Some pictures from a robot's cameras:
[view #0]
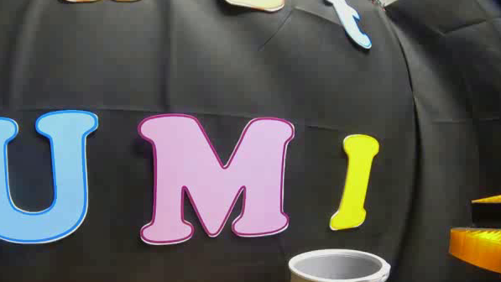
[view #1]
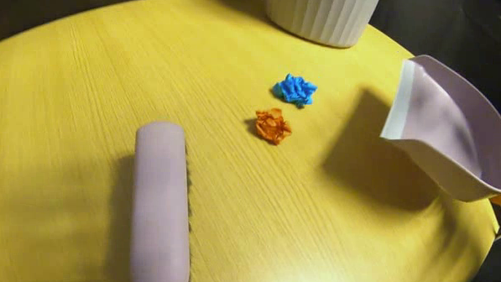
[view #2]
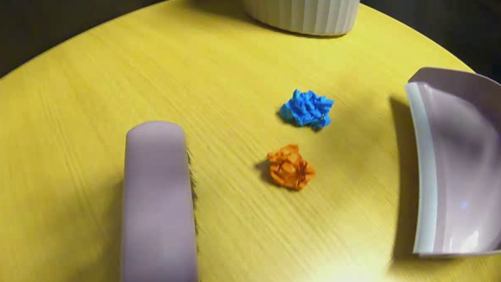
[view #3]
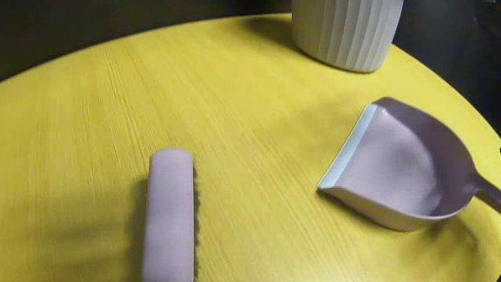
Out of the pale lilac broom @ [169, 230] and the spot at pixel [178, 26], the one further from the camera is the spot at pixel [178, 26].
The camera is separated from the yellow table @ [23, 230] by 169 mm.
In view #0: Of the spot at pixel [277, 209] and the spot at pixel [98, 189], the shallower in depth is the spot at pixel [98, 189].
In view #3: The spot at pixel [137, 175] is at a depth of 236 mm.
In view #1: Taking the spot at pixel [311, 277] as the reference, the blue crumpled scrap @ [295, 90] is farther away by 113 mm.
